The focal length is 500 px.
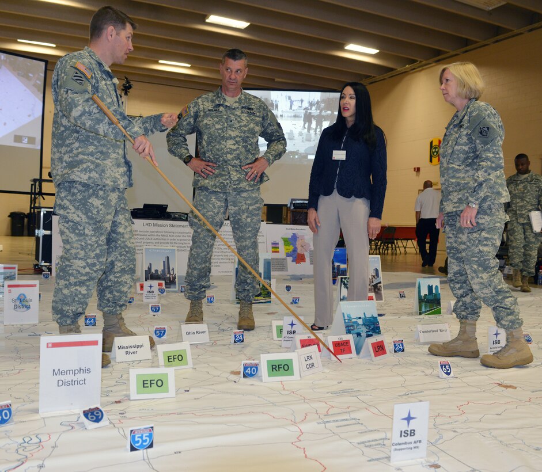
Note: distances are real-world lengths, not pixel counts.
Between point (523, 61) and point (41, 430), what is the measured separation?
9641 millimetres

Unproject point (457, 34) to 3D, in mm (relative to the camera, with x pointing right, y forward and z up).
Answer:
(3252, 8797, 3508)

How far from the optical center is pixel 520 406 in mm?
1764

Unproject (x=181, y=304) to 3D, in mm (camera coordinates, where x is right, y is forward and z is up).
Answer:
(-710, 3988, -544)

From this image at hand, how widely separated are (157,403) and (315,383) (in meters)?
0.62

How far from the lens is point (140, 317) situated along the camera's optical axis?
335cm

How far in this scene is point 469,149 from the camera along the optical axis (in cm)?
230

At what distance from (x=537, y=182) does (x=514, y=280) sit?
1.09 m

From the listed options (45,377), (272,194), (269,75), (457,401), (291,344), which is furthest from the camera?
(269,75)

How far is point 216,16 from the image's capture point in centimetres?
834

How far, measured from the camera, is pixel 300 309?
3.96m

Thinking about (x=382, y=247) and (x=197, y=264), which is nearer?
(x=197, y=264)

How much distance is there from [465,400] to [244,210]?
1.64m

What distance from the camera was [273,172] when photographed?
6613 mm

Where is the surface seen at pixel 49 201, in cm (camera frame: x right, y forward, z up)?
(-545, 1243, 86)

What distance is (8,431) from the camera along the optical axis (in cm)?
140

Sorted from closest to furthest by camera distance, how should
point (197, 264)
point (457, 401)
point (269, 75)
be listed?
1. point (457, 401)
2. point (197, 264)
3. point (269, 75)

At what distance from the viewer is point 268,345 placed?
8.62ft

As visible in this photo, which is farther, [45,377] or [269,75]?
[269,75]

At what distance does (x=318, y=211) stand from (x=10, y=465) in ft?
6.73

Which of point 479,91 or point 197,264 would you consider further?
point 197,264

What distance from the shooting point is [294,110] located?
21.9 ft

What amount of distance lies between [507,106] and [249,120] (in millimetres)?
7672
